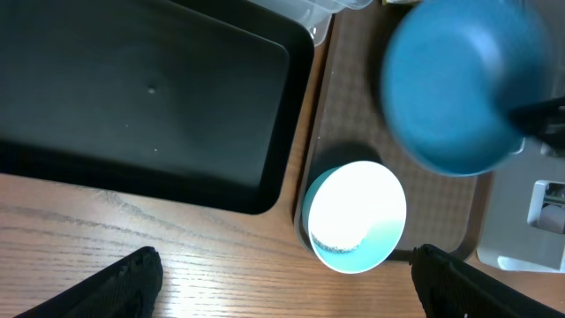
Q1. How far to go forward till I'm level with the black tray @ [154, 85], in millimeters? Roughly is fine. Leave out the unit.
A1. 197

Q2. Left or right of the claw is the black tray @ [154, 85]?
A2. left

